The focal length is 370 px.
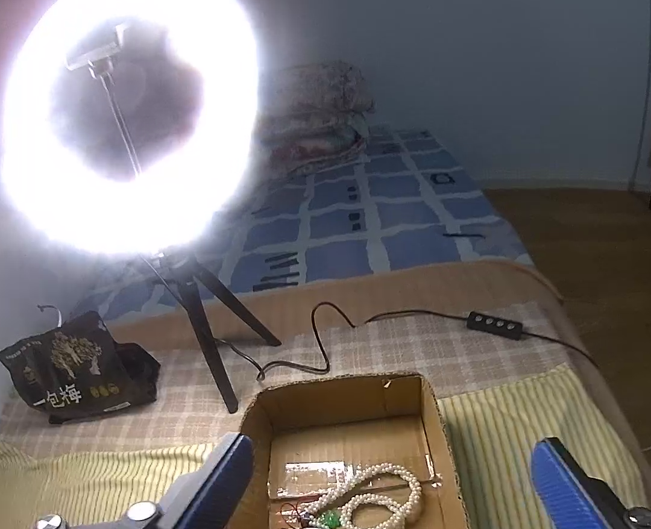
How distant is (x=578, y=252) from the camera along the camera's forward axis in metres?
1.063

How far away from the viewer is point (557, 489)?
0.073 meters

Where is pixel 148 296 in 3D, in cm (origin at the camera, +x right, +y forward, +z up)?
(-35.7, 68.3, -5.0)

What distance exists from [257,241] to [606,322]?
90.7 cm

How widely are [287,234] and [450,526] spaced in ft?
2.120

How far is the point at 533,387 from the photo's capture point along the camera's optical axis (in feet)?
1.052

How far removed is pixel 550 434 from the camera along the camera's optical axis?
27.0 cm

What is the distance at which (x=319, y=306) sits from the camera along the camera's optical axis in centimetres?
52.0

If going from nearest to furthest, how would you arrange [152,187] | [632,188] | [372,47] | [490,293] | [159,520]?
[159,520] < [152,187] < [490,293] < [372,47] < [632,188]

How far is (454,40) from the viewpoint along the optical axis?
1273mm

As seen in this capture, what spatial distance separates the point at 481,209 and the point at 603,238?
2.634 feet

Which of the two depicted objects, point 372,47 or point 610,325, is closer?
point 610,325

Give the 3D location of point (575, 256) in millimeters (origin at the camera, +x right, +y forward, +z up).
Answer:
(831, 1049, 60)

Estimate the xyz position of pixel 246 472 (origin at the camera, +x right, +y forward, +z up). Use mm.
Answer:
(-27, 99, -61)

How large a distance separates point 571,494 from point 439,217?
0.698 meters

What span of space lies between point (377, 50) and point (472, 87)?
42.4 cm

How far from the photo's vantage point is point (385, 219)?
2.472 feet

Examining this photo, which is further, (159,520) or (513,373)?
(513,373)

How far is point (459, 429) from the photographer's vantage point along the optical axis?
307mm

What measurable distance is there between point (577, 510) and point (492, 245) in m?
0.591

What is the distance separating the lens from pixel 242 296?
615mm

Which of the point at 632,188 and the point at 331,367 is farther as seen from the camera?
the point at 632,188

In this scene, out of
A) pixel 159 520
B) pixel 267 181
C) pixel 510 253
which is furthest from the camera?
pixel 267 181
